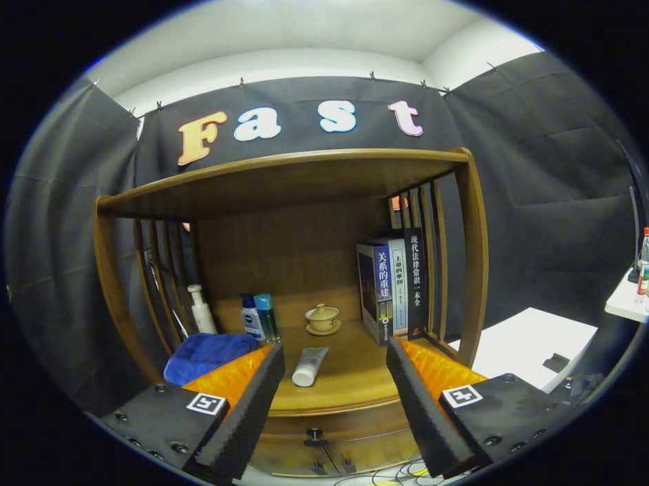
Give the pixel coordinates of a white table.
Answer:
[531, 342]

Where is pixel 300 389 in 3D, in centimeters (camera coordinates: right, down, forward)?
(-4.2, 27.4, 29.8)

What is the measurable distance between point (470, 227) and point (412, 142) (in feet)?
2.94

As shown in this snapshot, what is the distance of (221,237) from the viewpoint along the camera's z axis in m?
0.58

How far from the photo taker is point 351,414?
234mm

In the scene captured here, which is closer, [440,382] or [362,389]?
[440,382]

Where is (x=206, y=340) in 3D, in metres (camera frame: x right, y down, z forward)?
(-0.252, 0.230, 0.392)

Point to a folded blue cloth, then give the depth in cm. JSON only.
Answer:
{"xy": [205, 354], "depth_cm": 33.5}

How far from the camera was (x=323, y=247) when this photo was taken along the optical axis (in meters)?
0.59

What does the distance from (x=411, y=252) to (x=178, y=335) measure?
0.52 meters

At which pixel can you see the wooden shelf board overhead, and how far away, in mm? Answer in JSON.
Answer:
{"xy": [291, 179], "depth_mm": 307}

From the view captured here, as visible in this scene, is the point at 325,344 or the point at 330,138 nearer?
the point at 325,344

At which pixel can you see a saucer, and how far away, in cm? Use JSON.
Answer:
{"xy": [327, 333], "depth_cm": 49.6}

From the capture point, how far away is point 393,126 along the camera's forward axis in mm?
931

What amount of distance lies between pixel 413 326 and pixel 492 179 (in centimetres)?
107.9

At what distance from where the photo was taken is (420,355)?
106 millimetres

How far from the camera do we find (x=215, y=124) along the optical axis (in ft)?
2.68

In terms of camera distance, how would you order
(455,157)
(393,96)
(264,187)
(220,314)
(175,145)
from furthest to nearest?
(393,96)
(175,145)
(220,314)
(264,187)
(455,157)

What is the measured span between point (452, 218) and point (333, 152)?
77.7 cm

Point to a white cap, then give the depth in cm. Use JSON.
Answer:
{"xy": [305, 377], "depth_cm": 29.7}

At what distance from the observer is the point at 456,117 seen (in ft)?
3.22

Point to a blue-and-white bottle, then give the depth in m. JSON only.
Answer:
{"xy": [250, 316], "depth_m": 0.491}

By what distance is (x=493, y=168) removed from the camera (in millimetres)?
928
